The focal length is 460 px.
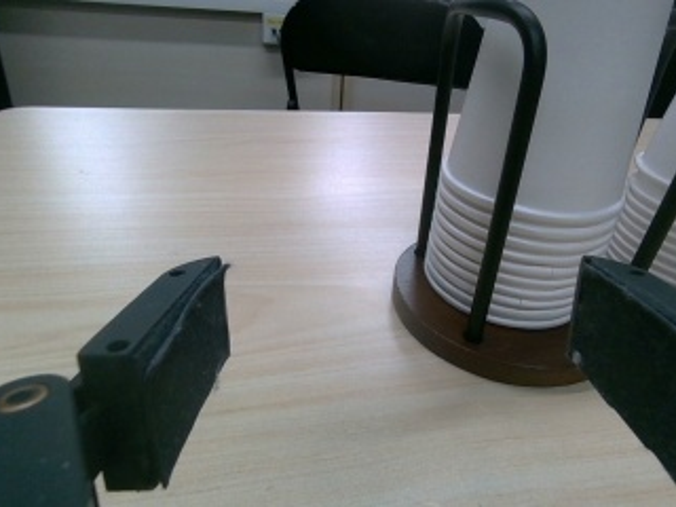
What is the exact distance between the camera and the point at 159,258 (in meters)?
0.25

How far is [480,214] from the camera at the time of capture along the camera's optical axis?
0.17m

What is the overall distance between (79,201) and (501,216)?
0.866ft

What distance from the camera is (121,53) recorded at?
1.36 m

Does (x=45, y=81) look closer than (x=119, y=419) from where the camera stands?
No

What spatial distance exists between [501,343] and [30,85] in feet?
5.25

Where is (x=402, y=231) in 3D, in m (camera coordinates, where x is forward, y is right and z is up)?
(0.286, 0.040, 0.014)

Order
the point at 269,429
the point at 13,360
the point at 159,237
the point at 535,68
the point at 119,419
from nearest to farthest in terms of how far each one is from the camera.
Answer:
the point at 119,419
the point at 535,68
the point at 269,429
the point at 13,360
the point at 159,237

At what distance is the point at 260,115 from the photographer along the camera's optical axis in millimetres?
488

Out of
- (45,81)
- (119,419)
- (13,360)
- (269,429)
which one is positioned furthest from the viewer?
(45,81)

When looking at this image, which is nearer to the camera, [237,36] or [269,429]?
[269,429]

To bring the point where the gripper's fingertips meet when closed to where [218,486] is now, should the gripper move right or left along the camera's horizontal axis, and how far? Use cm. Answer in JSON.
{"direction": "left", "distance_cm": 5.0}

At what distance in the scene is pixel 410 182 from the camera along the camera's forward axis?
35.6cm

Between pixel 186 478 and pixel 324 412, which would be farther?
pixel 324 412

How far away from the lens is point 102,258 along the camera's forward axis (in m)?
0.24

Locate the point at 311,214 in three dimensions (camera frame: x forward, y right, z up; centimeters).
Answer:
(30.0, -1.7, 2.5)

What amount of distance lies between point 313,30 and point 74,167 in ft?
2.43

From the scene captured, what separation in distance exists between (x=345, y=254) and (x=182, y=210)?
11.3cm

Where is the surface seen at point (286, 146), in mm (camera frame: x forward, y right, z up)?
(408, -46, 95)

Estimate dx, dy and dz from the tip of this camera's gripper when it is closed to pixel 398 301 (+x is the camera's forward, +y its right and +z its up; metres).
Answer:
(0.098, 0.015, -0.014)

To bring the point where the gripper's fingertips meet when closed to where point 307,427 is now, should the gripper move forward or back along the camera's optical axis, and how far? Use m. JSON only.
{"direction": "forward", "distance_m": 0.047}

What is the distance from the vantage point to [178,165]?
14.02 inches

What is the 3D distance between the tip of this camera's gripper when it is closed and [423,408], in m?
0.08

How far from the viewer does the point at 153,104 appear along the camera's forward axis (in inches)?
57.43

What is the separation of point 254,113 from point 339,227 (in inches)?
10.20

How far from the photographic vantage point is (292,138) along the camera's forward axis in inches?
16.87

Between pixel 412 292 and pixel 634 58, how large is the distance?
121 mm
